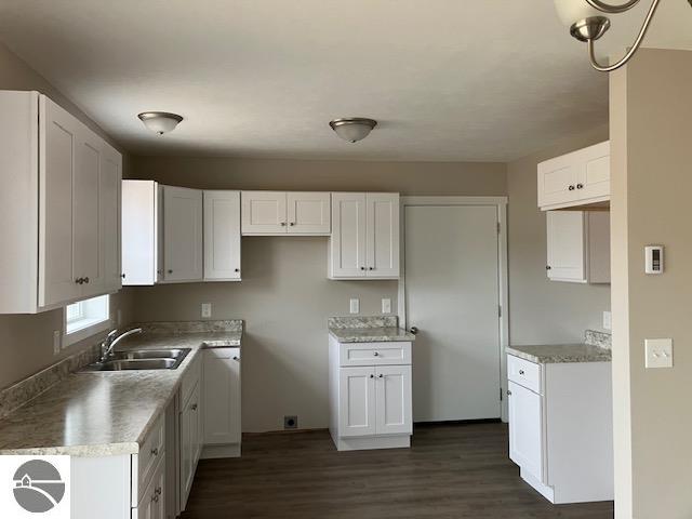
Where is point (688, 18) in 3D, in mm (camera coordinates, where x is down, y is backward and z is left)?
(-895, -2033, -1274)

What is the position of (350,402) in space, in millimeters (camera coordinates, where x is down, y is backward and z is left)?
(1129, -4305, -38)

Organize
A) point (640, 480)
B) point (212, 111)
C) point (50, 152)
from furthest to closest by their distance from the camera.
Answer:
point (212, 111)
point (640, 480)
point (50, 152)

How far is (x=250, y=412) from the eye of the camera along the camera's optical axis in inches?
188

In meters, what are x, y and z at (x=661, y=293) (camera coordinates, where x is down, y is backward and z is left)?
(0.14, -2.29, -1.32)

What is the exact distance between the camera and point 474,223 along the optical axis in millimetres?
5098

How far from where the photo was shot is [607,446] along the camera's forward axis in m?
3.38

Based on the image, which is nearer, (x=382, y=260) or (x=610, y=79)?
(x=610, y=79)

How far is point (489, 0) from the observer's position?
1.89m

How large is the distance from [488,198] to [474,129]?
4.68 ft

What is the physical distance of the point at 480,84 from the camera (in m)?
2.82

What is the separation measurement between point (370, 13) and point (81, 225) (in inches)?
55.5

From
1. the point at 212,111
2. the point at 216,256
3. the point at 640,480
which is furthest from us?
the point at 216,256

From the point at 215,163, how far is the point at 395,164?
63.2 inches

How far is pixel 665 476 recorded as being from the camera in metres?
2.29

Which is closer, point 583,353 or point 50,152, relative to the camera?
point 50,152

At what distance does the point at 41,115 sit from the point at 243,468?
9.72 feet

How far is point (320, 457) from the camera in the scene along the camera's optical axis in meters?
4.21

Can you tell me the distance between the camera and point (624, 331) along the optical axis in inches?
90.4

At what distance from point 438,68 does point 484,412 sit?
351 centimetres

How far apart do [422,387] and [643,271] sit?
9.71ft

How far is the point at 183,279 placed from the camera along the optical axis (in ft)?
13.9

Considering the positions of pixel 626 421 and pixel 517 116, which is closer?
pixel 626 421
